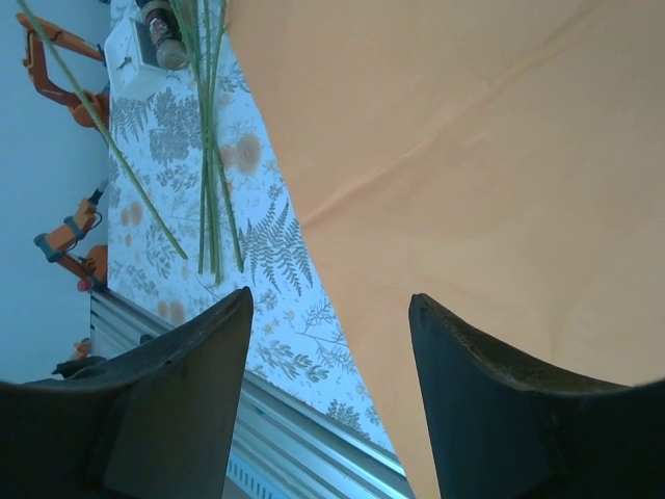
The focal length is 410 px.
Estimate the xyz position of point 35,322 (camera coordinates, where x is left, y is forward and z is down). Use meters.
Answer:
(0.530, 0.718, 0.133)

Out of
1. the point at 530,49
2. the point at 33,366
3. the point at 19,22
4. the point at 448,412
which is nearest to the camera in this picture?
the point at 448,412

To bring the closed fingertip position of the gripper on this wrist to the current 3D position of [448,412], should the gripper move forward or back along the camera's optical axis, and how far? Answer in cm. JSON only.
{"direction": "back", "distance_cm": 4.9}

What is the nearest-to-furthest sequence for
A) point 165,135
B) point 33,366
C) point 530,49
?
point 530,49
point 165,135
point 33,366

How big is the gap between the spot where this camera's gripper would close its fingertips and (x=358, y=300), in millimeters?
233

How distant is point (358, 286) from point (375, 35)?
0.721 ft

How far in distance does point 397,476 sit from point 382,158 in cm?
28.6

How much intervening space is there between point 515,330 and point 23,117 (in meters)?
0.768

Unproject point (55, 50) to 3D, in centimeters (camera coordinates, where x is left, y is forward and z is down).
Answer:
(45.6, 66.1, -32.2)

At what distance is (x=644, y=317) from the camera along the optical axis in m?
0.246

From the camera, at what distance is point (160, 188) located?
591 mm

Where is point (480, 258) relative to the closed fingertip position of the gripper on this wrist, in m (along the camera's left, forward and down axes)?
(-0.111, 0.157, -0.011)

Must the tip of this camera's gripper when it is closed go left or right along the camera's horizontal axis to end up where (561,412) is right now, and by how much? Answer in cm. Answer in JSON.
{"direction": "right", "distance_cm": 3.0}

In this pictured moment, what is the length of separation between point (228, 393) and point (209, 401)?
1.8cm

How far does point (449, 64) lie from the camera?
1.018 ft

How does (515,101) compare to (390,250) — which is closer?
(515,101)

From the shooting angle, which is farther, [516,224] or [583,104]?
[516,224]

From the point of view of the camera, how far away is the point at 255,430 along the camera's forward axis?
1.619ft

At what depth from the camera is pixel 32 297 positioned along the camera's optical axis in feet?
2.321

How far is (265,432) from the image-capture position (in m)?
0.481

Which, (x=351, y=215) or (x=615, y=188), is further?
(x=351, y=215)

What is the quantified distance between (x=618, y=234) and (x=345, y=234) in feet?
0.696

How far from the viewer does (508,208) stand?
0.291m

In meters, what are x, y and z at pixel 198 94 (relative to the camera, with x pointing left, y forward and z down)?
(0.170, 0.509, -0.193)

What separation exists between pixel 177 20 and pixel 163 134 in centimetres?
14.9

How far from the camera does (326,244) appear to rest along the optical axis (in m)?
0.399

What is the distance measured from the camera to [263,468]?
487 mm
